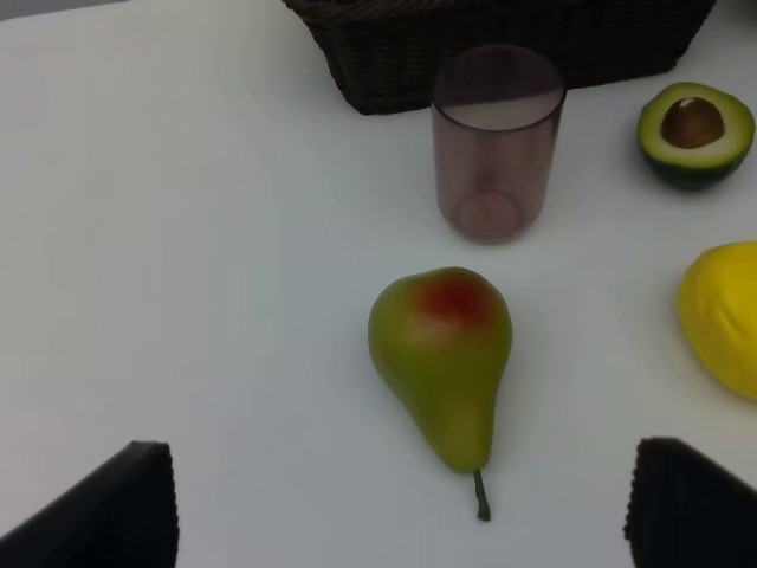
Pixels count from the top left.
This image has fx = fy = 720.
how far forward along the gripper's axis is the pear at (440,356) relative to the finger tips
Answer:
About 7.6 inches.
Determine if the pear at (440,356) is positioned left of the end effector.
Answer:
no
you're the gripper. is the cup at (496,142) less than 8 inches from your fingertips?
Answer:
no
